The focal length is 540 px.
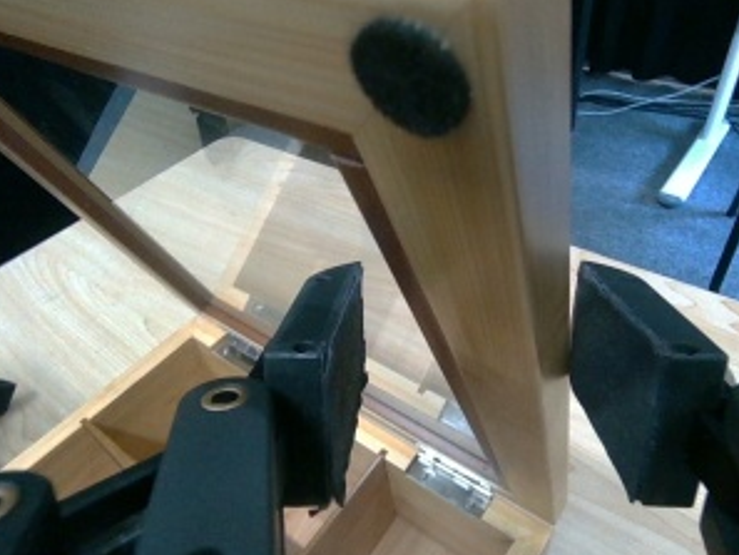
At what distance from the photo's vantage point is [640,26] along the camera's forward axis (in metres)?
1.726

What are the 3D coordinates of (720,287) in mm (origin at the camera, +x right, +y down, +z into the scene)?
(781, 22, 1139)

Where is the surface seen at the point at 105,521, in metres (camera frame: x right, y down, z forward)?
(-0.031, 0.029, 0.066)

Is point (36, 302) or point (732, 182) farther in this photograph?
point (732, 182)

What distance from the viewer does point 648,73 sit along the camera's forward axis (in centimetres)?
177.5

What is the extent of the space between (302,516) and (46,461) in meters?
0.130

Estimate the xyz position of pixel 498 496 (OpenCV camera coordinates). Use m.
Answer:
(0.055, 0.093, 0.226)

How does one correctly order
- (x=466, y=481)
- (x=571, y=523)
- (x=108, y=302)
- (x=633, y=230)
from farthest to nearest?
(x=633, y=230), (x=108, y=302), (x=571, y=523), (x=466, y=481)

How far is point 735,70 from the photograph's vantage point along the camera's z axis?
1.335 metres

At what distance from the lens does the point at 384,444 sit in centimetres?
25.1

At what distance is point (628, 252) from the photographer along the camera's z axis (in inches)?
49.69

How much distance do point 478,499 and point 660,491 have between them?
0.166m

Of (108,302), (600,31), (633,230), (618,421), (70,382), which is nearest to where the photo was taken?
(618,421)

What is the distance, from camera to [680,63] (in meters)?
1.714

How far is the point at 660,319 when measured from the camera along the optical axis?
2.98 inches

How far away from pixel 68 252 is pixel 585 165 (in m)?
1.403

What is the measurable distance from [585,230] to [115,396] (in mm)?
1264

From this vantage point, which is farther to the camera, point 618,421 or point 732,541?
point 618,421

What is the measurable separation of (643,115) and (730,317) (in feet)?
5.154

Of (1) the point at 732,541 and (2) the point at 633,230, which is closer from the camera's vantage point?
(1) the point at 732,541

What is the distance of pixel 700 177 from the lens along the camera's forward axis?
56.06 inches

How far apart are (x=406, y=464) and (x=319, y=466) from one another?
0.586 ft

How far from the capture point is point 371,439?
254mm
